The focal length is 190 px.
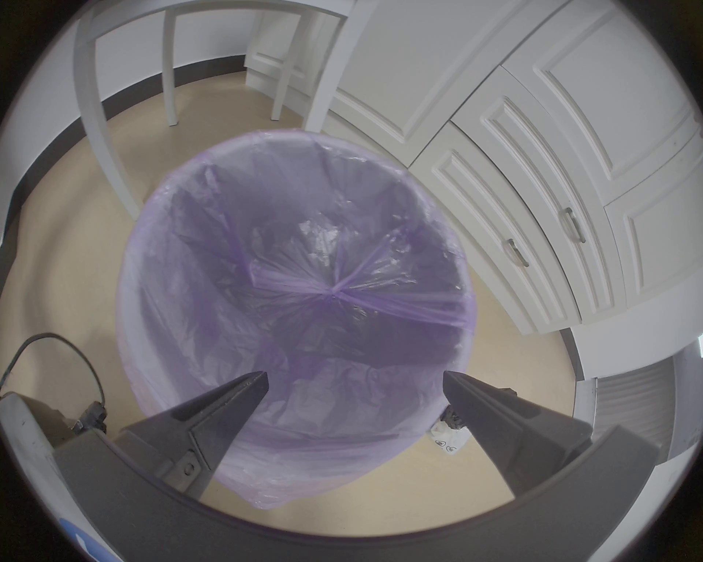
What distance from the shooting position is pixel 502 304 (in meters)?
0.597

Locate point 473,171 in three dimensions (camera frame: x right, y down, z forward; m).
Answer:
(0.309, -0.278, 0.389)

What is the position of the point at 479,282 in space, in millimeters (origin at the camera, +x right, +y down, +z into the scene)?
(444, 4, 582)

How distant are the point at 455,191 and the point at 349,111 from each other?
38.4 centimetres

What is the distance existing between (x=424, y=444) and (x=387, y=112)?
809 millimetres

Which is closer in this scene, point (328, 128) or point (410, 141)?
point (410, 141)

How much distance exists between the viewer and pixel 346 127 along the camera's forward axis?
0.493m

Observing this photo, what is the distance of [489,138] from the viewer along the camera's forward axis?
309 millimetres

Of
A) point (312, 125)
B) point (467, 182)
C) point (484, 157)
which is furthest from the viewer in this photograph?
point (467, 182)

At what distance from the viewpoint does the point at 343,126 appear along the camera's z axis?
1.610 feet

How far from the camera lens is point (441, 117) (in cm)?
33.8

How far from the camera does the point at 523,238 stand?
40.8cm

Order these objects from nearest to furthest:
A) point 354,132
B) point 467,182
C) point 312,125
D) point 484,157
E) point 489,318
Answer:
point 312,125 → point 484,157 → point 467,182 → point 354,132 → point 489,318

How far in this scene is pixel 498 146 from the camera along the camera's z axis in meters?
0.308

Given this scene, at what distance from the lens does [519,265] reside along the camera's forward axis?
0.464 metres

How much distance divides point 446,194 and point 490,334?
1.511 feet

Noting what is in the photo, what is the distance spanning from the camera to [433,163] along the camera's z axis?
435mm

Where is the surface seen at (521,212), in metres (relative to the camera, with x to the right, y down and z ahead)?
(0.440, -0.178, 0.373)

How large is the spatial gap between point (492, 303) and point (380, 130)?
2.188 ft

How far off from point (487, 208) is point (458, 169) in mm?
132

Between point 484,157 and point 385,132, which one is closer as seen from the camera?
point 484,157

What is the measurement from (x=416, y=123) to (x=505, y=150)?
0.752ft

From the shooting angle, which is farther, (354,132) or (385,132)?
(354,132)
